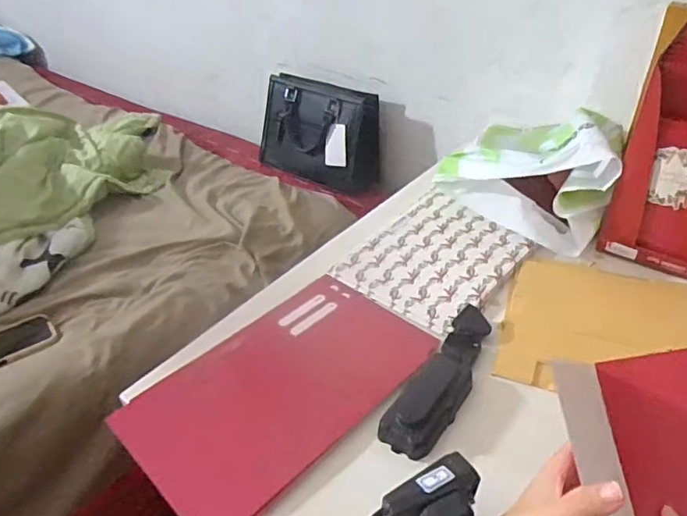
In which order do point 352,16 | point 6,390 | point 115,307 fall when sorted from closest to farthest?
point 6,390
point 115,307
point 352,16

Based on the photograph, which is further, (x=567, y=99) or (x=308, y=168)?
(x=308, y=168)

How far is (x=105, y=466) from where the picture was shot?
0.69 m

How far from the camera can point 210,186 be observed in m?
1.06

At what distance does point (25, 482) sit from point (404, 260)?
509 mm

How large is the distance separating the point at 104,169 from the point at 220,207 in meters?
0.28

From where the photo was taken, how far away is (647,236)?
62.4cm

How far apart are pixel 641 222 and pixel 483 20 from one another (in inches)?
19.50

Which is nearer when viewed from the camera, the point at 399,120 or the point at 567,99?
the point at 567,99

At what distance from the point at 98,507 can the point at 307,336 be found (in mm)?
375

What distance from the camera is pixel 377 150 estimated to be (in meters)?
1.11

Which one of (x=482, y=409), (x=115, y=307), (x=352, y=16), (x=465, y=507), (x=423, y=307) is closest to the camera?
(x=465, y=507)

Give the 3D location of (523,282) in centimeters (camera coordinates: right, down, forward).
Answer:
(21.9, 2.9, 62.5)

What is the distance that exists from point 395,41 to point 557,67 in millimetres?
331

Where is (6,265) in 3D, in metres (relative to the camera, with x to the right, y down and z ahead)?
(-0.504, 0.010, 0.824)

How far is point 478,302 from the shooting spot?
1.934 ft

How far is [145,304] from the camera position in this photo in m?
0.80

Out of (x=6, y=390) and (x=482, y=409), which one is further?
(x=6, y=390)

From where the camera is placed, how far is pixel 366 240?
70.2 centimetres

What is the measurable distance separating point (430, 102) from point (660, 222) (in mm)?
545

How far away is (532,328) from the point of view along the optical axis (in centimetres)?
56.0

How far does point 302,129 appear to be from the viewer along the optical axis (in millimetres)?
1104

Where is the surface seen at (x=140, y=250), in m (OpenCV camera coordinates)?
(-0.331, -0.013, 0.888)
